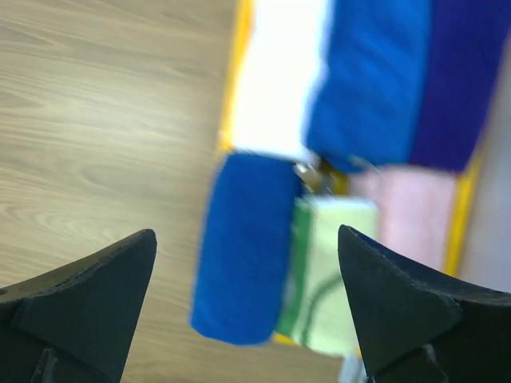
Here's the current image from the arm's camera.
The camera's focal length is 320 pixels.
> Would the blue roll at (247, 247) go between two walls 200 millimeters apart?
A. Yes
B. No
A. Yes
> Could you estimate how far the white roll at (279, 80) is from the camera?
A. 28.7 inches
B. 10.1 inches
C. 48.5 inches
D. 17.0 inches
B. 10.1 inches
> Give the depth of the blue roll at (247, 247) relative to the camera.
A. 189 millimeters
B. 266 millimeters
B. 266 millimeters
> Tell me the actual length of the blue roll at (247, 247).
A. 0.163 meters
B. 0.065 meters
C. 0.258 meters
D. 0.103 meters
A. 0.163 meters
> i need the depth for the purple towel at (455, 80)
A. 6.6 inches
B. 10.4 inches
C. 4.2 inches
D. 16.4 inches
B. 10.4 inches
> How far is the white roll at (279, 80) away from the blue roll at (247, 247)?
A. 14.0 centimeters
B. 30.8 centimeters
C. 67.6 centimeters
A. 14.0 centimeters
